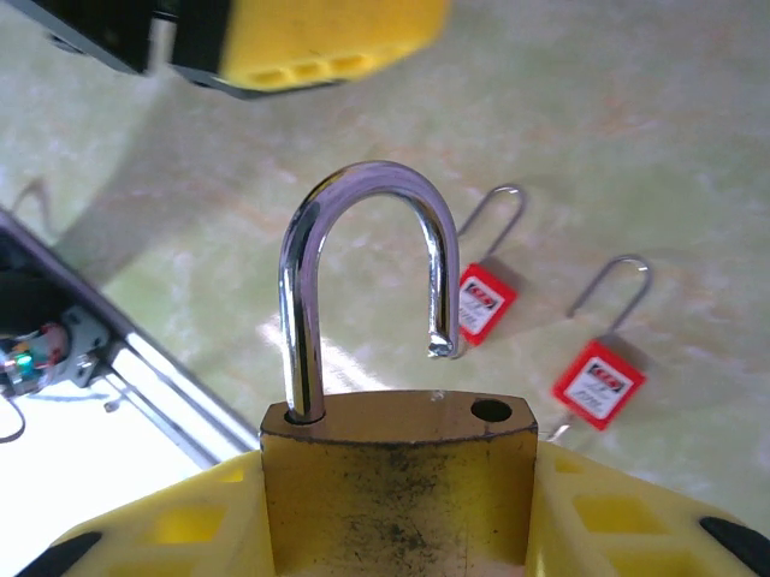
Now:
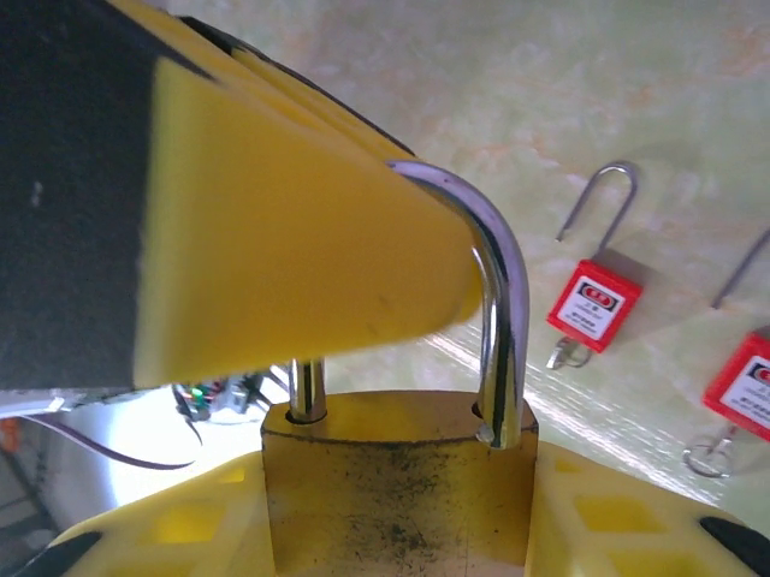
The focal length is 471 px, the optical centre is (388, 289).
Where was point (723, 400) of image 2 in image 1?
[566, 393]
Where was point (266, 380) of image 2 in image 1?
[123, 352]
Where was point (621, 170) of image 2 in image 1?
[512, 191]
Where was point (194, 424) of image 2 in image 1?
[14, 398]
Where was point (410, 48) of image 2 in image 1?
hidden
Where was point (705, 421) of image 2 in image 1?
[549, 411]
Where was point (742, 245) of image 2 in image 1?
[594, 269]
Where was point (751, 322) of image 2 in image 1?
[593, 331]
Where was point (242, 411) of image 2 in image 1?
[85, 385]
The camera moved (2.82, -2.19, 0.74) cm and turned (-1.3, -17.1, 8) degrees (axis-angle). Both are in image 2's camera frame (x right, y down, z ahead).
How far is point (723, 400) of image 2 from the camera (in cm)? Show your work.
Same point in image 1: (566, 393)
Lens distortion: small
Corrected for the turn = (566, 393) rotated by (1.3, 17.1, -8) degrees = (767, 359)
Disparity in x = 767 - 723 = 44 px
Pixels from centre = 767 - 388 = 379 px
Depth = (focal length * move right - pixels from centre * move ahead) / disparity = (471 * 2.82 - 379 * 0.74) / 44 = (1328.22 - 280.46) / 44 = 1047.76 / 44 = 23.8 cm
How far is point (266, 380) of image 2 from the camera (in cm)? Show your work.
Same point in image 1: (123, 352)
Lens distortion: small
Corrected for the turn = (123, 352) rotated by (1.3, 17.1, -8) degrees = (295, 358)
Disparity in x = 295 - 266 = 29 px
Pixels from centre = 295 - 388 = -93 px
Depth = (focal length * move right - pixels from centre * move ahead) / disparity = (471 * 2.82 - (-93) * 0.74) / 29 = (1328.22 - (-68.82)) / 29 = 1397.04 / 29 = 48.2 cm
